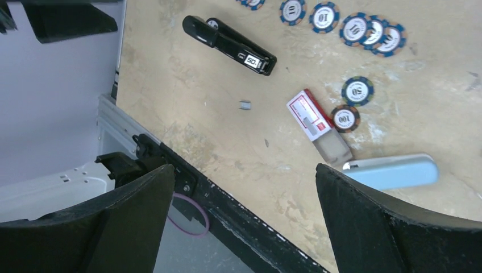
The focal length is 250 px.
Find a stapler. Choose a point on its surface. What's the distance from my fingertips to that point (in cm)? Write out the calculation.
Where the fingertips would meet: pixel (242, 183), depth ≈ 14.8 cm
Stapler: pixel (211, 31), depth ≈ 36.2 cm
Ahead = object depth - fingertip depth = 36.2 - 14.8 = 21.4 cm
Right of the fingertips ≈ -4.8 cm
Down from the fingertips ≈ -18.5 cm
Distance = √(ahead² + right² + down²) = √(21.4² + (-4.8)² + (-18.5)²) = 28.7 cm
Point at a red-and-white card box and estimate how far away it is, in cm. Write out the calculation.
Position in the image: (303, 106)
Edge pixels: (296, 95), (323, 134)
Apparent size = √((323 - 296)² + (134 - 95)²) = 47 px
Real size ≈ 6.7 cm
Distance = focal length · real size / apparent size = 250 · 6.7 / 47 = 35.6 cm
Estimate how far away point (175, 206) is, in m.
0.586
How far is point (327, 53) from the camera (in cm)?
33.7
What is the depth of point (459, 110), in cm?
27.3
